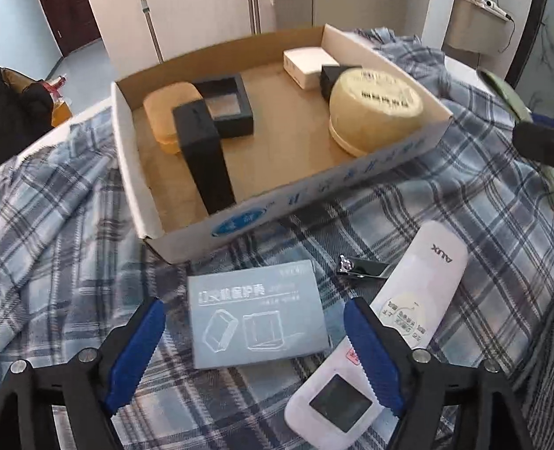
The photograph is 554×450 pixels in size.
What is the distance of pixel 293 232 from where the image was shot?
0.537 ft

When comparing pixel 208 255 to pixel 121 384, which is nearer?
pixel 121 384

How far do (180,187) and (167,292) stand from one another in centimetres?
7.4

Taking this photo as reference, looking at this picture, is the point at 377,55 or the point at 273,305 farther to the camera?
the point at 377,55

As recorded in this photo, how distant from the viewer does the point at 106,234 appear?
0.155 meters

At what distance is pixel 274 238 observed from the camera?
0.526 feet

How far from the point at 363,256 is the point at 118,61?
5.124 ft

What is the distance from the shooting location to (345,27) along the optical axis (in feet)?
3.111

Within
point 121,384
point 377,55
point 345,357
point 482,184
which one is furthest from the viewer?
point 377,55

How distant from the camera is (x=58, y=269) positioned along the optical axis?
0.148 m

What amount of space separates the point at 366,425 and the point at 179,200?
0.172 meters

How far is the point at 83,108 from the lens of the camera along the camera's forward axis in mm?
1554

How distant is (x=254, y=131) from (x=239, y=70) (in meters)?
0.100

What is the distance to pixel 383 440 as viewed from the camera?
0.098 meters

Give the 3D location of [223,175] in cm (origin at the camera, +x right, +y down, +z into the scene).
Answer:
(-2.7, -2.5, 13.1)

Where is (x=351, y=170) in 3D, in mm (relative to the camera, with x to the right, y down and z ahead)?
(44, -32, 154)

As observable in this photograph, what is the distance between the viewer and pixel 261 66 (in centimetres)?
25.6

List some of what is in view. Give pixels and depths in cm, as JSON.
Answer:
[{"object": "grey card", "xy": [255, 318], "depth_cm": 11.9}, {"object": "remote", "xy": [411, 297], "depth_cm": 12.5}, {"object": "small metal clip", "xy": [361, 269], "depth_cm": 14.8}]
